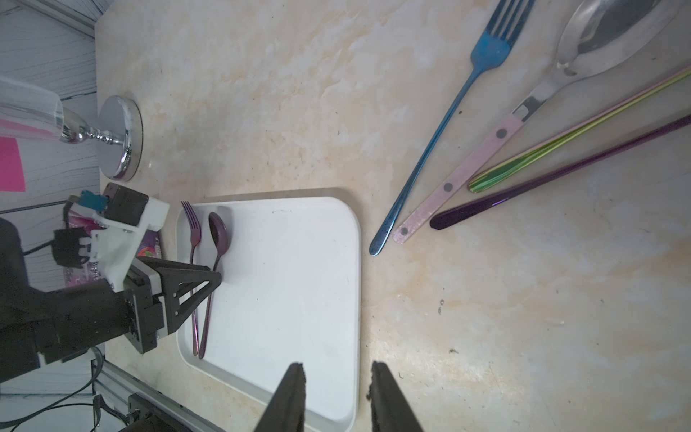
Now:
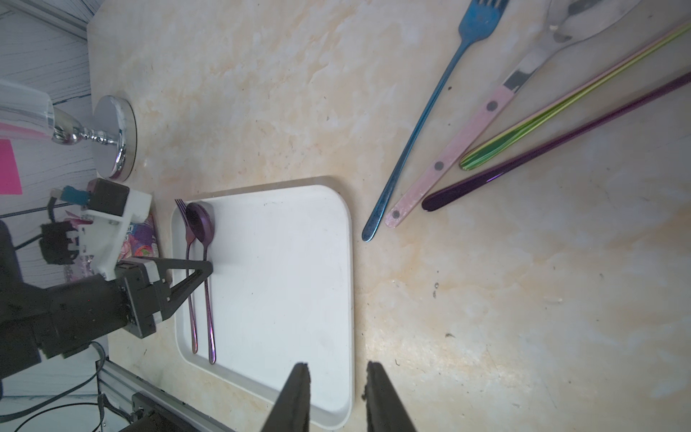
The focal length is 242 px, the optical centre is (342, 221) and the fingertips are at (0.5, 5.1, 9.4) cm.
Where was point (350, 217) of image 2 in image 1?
[359, 230]
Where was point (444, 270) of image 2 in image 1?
[450, 288]
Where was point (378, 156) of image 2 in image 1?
[388, 173]
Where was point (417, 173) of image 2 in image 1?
[426, 192]
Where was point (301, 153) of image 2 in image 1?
[310, 165]
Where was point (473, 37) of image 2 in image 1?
[484, 65]
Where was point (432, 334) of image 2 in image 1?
[436, 349]
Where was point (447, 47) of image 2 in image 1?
[459, 73]
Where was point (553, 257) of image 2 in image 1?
[556, 281]
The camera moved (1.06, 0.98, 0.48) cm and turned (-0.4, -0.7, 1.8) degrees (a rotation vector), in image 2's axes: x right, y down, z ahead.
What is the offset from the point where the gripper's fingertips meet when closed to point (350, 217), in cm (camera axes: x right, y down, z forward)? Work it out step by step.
Same point in image 1: (359, 230)
Lens distortion: small, but non-square pixels can throw off triangulation
Depth by eye ≈ 21.8 cm
Right of the camera = (x - centre x) · depth / focal length = (350 - 342) · 21.8 / 242 = 0.7 cm
Down from the camera = (y - centre y) · depth / focal length = (217 - 221) · 21.8 / 242 = -0.4 cm
From the fingertips = (right, down, depth) - fingertips = (0.7, -0.4, 21.8) - (0.5, 5.1, 9.4) = (0.2, -5.5, 12.4) cm
Would closing now pinch that exact spot? no
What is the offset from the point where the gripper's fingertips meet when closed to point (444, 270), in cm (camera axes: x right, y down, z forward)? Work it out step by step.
Same point in image 1: (450, 288)
Lens distortion: small, but non-square pixels can throw off triangulation
Depth by eye ≈ 18.5 cm
Right of the camera ≈ 7.8 cm
Down from the camera ≈ 3.5 cm
From the fingertips = (right, down, depth) - fingertips = (7.8, 3.5, 18.5) - (0.5, 5.1, 9.4) = (7.3, -1.6, 9.1) cm
Would closing now pinch that exact spot? no
